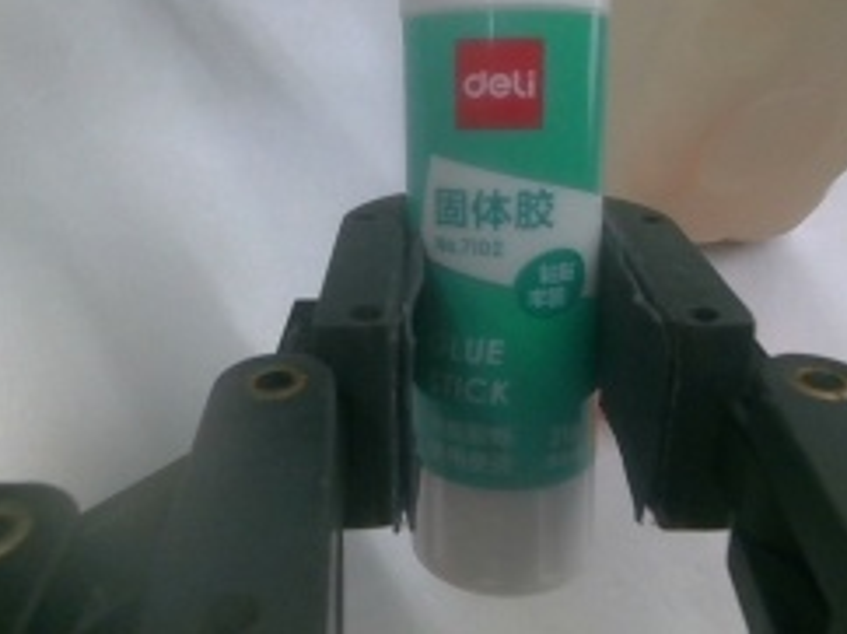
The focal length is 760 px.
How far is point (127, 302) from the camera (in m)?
0.17
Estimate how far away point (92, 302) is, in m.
0.17
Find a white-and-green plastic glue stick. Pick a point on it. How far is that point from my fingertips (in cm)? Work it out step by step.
Where the fingertips would meet: pixel (492, 257), depth ≈ 11.2 cm
White-and-green plastic glue stick: pixel (502, 145), depth ≈ 8.3 cm
Forward = object depth − fingertip depth = 8.3 − 11.2 = -2.9 cm
Right of the fingertips ≈ -0.1 cm
Down from the fingertips ≈ -1.4 cm
Total distance = √(forward² + right² + down²) = √((-2.9)² + (-0.1)² + (-1.4)²) = 3.2 cm
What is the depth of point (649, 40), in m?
0.18
